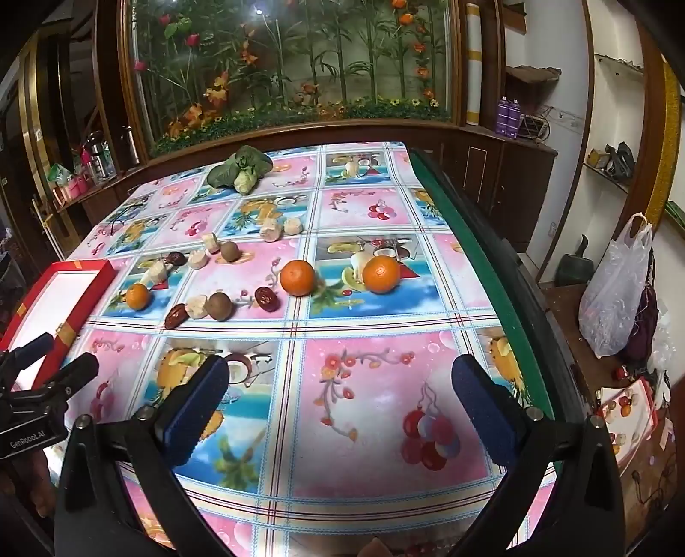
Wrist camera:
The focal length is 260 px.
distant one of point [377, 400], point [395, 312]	point [395, 312]
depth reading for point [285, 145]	115.3 cm
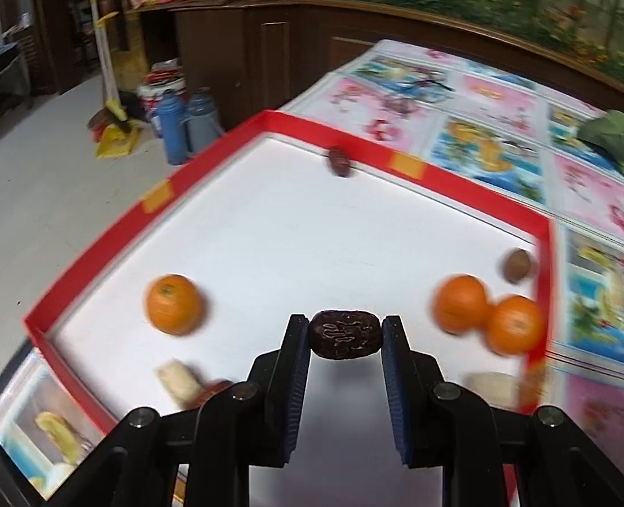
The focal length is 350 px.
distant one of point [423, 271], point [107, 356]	point [423, 271]
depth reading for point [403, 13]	98.8 cm
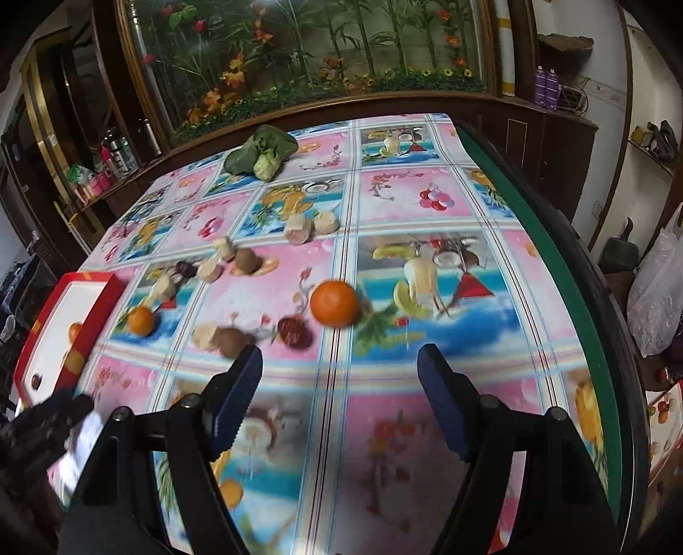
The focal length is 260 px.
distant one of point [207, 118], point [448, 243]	point [207, 118]
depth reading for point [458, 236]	22.4 cm
